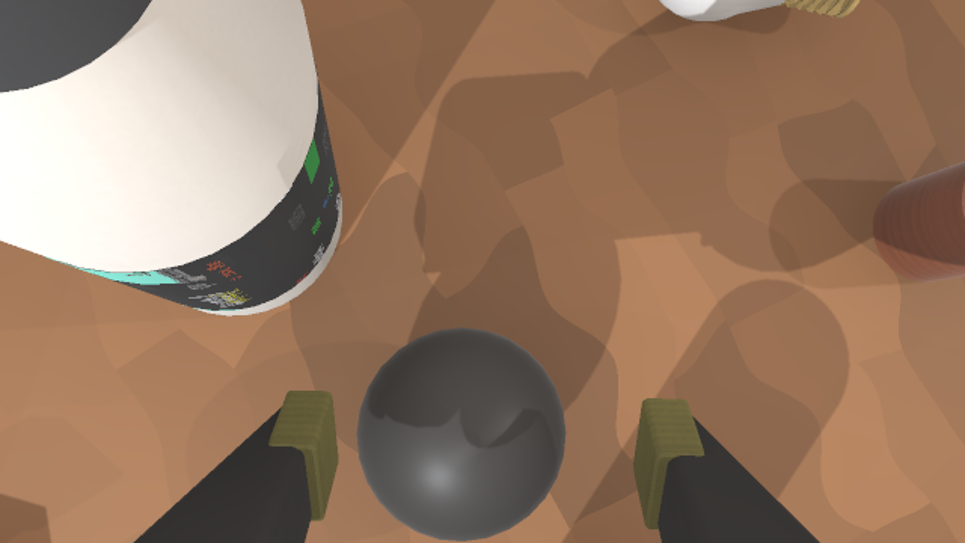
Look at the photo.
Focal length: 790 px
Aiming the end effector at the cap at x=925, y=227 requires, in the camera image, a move up.
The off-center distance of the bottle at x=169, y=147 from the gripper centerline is 32 mm left.
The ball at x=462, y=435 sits 6 mm from the gripper's fingertips.
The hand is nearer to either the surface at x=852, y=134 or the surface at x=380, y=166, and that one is the surface at x=380, y=166.
